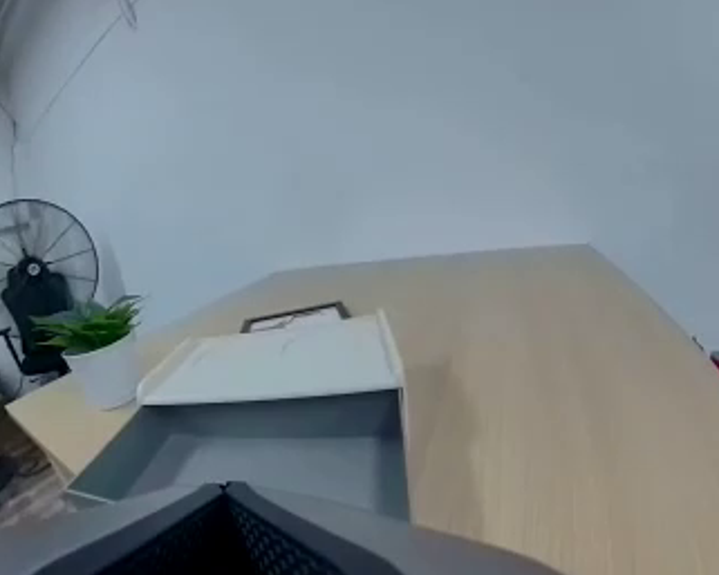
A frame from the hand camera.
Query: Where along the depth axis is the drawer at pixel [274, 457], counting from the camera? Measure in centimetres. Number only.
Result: 26.9
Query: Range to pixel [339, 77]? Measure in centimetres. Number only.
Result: 96.8
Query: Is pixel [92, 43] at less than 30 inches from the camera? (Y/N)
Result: N.
